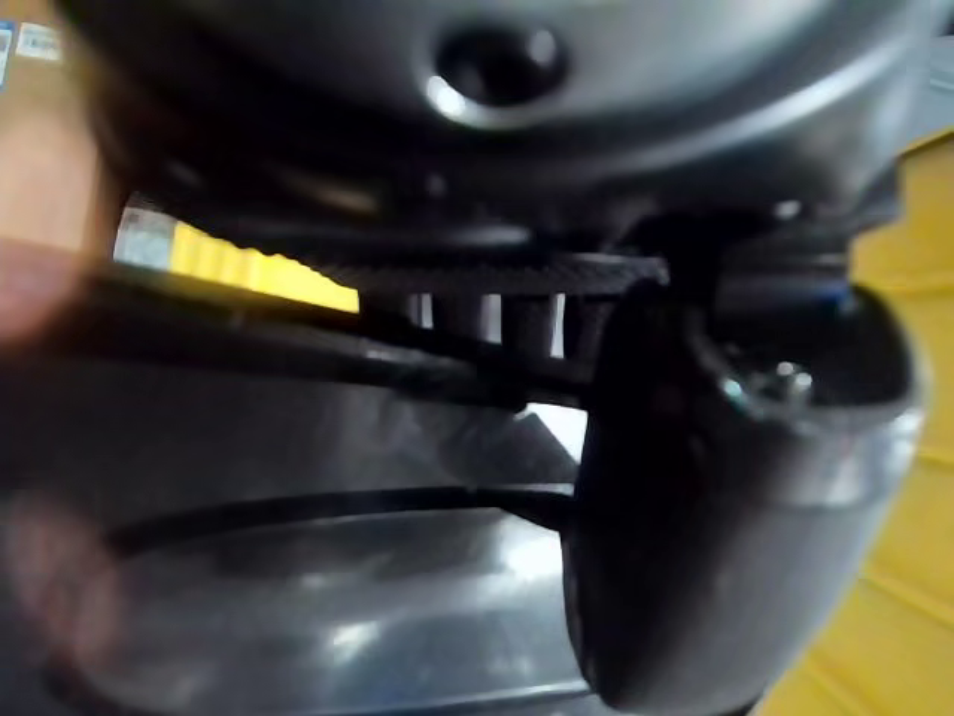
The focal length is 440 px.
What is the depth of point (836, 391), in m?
0.05
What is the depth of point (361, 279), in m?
0.07
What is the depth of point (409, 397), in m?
0.11
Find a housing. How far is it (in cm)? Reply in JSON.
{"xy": [447, 60], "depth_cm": 4.0}
